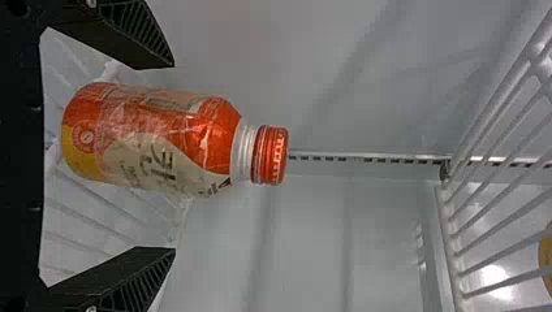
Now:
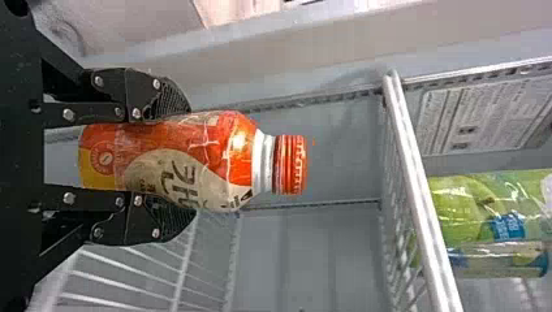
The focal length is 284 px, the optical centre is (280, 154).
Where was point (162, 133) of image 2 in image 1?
moved
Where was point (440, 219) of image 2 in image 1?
out of view
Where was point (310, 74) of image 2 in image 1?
out of view
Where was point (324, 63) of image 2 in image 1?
out of view
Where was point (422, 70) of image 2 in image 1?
out of view
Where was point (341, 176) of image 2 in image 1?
[400, 95]
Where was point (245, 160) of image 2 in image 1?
moved
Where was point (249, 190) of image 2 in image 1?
moved
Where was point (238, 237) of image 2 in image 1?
[191, 200]
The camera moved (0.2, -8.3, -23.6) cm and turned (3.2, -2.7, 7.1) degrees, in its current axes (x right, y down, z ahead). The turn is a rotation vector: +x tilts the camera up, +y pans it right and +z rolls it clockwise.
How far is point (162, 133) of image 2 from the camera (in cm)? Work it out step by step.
Match in image 1: it moved, so can't triangulate
Depth by eye ≈ 14.3 cm
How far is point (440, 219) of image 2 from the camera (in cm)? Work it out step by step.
Match in image 1: out of view, so can't triangulate
Depth by eye ≈ 20.5 cm
